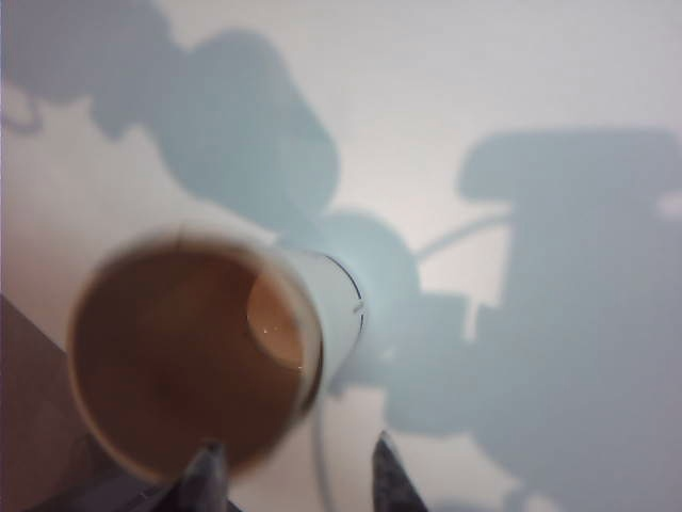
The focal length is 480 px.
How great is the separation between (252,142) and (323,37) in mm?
58

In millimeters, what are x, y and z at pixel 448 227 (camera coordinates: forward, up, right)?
(213, 12, 44)

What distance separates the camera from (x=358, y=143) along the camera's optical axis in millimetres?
221

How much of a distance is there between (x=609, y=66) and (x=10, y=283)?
32.5cm

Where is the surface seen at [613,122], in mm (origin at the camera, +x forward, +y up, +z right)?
(192, 52, 105)

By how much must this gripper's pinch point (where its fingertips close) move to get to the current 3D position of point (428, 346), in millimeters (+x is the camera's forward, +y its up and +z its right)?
(123, -4, 46)

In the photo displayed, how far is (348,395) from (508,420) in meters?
0.072

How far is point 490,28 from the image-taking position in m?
0.202

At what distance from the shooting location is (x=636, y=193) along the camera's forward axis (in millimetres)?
192

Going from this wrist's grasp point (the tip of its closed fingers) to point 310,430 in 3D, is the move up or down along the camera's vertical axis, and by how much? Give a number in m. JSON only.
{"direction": "down", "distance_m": 0.049}

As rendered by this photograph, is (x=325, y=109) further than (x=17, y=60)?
No

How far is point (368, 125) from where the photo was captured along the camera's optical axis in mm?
219

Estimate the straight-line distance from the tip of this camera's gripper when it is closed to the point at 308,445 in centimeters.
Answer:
15.3

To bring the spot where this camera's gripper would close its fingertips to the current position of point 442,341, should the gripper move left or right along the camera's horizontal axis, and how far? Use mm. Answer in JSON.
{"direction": "right", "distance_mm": 52}

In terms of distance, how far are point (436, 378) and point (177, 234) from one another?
147 mm

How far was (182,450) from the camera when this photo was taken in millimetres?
156

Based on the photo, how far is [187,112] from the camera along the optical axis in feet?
0.798

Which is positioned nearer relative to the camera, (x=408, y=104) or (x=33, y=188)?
(x=408, y=104)

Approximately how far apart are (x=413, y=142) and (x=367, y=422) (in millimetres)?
131

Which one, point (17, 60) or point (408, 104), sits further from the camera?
point (17, 60)

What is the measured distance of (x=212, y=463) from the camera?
0.085 metres

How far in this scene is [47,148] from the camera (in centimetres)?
26.8

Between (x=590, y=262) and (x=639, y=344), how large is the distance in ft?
0.123

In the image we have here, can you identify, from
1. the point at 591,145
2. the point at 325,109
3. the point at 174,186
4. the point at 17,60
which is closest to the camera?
the point at 591,145

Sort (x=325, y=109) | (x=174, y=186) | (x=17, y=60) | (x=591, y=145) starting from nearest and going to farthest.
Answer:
(x=591, y=145) → (x=325, y=109) → (x=174, y=186) → (x=17, y=60)

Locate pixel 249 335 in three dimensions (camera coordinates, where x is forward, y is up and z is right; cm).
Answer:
(22.8, -3.8, -4.6)

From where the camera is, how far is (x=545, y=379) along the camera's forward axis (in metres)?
0.206
